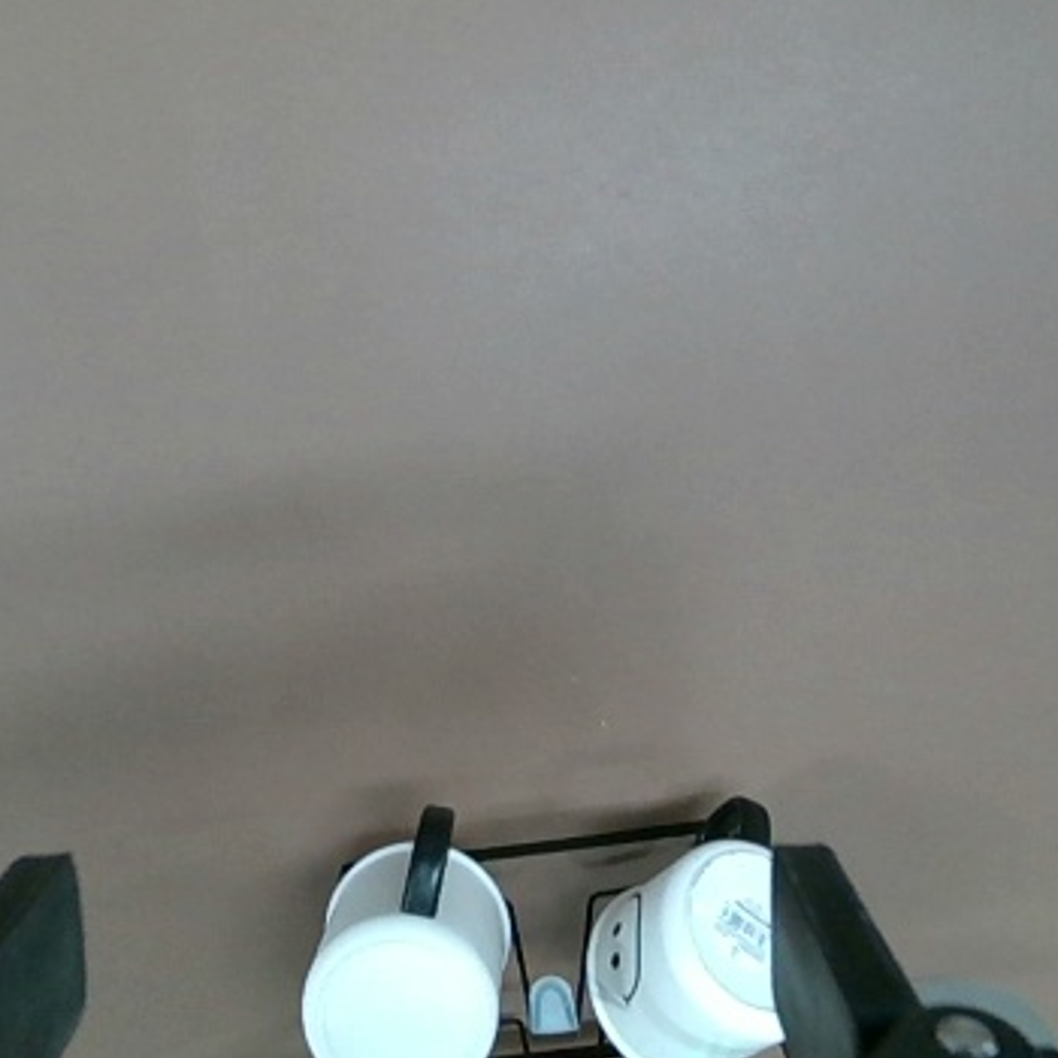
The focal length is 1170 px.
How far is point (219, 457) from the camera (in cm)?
62.8
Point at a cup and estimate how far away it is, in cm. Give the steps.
Location: (400, 989)
Endpoints: (320, 943), (499, 971)
Apparent size = √((499 − 320)² + (971 − 943)²) = 181 px
Real size ≈ 8.2 cm
Depth = focal length × real size ÷ apparent size = 1170 × 8.2 ÷ 181 = 53.0 cm
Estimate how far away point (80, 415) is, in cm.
62.6
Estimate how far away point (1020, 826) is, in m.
0.652
